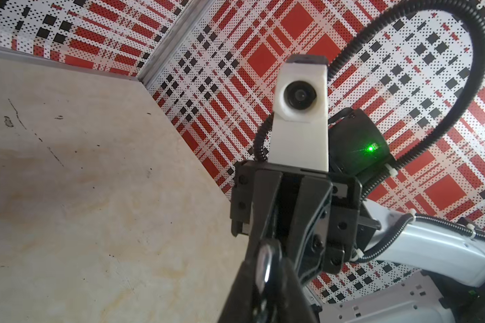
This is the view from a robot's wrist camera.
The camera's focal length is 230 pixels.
- What vertical offset, in the gripper frame, lies between the shackle at [264, 260] and the gripper's approach axis?
- 1.5 centimetres up
- In this picture, how far from the camera is the shackle at [264, 260]?
- 8.3 centimetres
